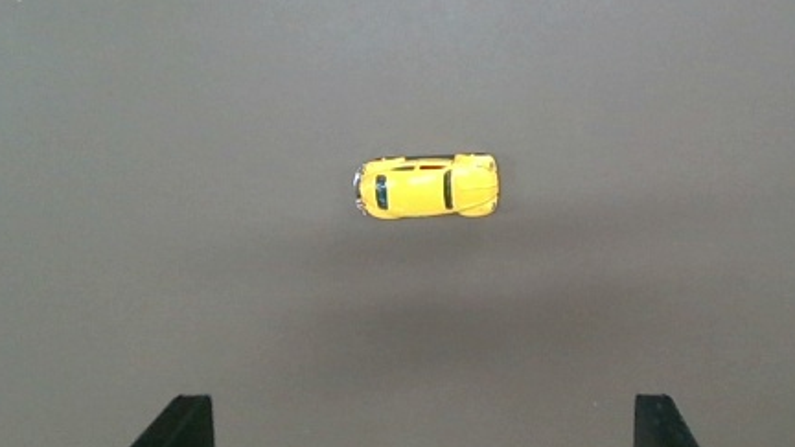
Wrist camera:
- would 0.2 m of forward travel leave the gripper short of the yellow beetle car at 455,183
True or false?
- true
